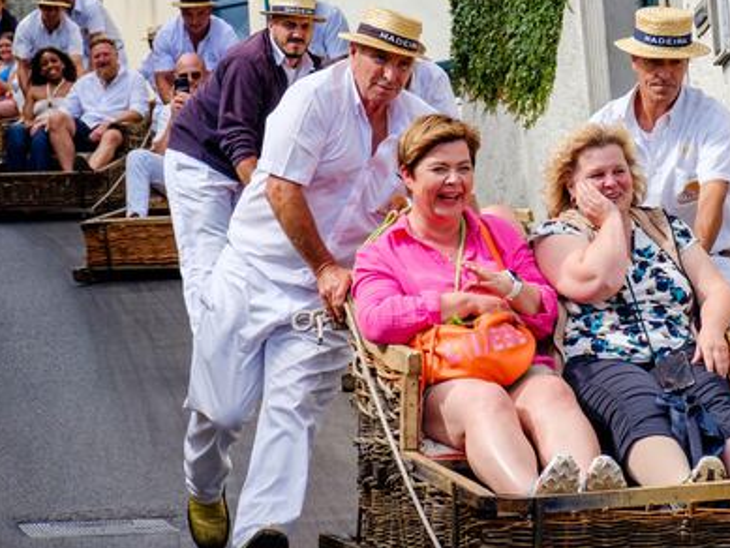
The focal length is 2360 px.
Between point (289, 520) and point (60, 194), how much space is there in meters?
11.6

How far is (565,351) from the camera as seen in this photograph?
7.65m

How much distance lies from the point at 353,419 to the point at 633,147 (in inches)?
136

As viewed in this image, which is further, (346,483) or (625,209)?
(346,483)

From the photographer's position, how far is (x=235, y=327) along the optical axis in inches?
309

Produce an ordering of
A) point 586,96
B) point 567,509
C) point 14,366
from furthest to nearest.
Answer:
point 586,96, point 14,366, point 567,509

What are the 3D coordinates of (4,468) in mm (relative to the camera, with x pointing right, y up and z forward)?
(-1497, -807, 9786)

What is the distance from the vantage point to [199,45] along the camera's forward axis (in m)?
16.1

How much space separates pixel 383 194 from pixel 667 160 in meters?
1.31

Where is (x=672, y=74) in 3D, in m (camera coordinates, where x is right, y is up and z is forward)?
(1.12, 0.73, 8.62)

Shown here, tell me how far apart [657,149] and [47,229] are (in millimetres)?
10172

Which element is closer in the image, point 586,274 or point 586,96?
point 586,274

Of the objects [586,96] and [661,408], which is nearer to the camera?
[661,408]

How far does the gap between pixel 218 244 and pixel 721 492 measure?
9.96 feet

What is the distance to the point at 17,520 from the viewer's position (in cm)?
870

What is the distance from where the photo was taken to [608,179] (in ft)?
25.3

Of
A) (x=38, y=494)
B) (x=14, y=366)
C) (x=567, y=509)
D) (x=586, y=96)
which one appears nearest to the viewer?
(x=567, y=509)

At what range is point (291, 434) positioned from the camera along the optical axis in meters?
7.54

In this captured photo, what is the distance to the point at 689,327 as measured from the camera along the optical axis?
25.3 ft

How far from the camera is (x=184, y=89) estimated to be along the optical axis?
52.7 feet

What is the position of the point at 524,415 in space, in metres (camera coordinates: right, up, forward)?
(0.49, -0.43, 7.21)

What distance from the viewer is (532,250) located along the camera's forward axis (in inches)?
303

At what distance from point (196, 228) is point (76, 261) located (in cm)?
722
